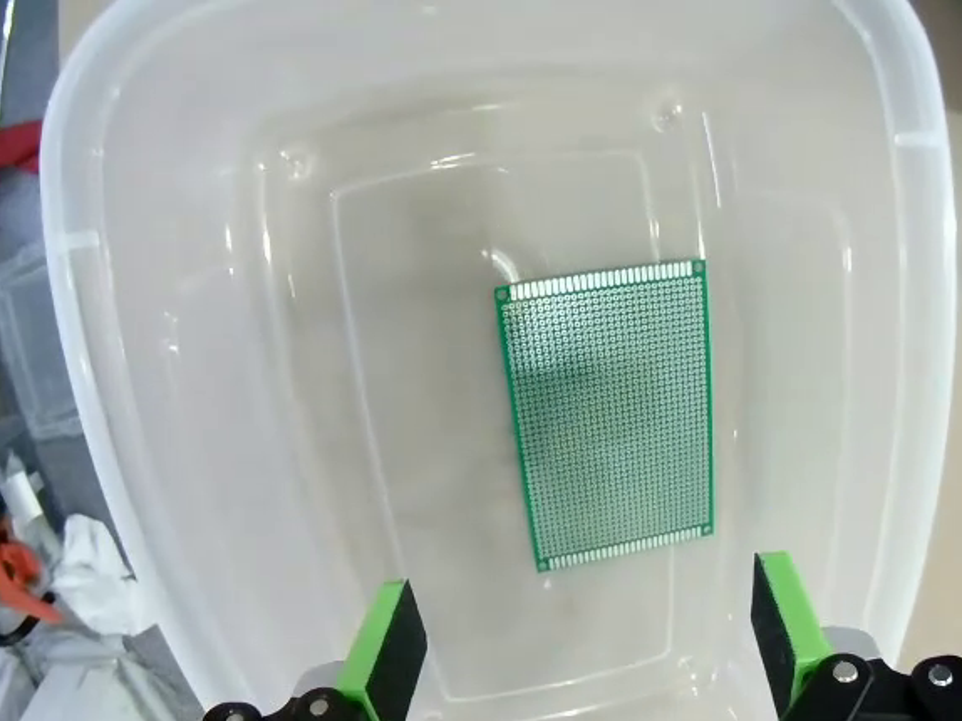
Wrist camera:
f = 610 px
Estimate the thin green rectangular circuit board @ (604, 347)'s real width, not how big it looks in the image. Answer in a sentence.
Answer: From the image, the width of the thin green rectangular circuit board @ (604, 347) is estimated at 81 millimeters.
How far away from the viewer does the thin green rectangular circuit board @ (604, 347) sit? Answer in a sentence.
Answer: The thin green rectangular circuit board @ (604, 347) is at a depth of 229 millimeters.
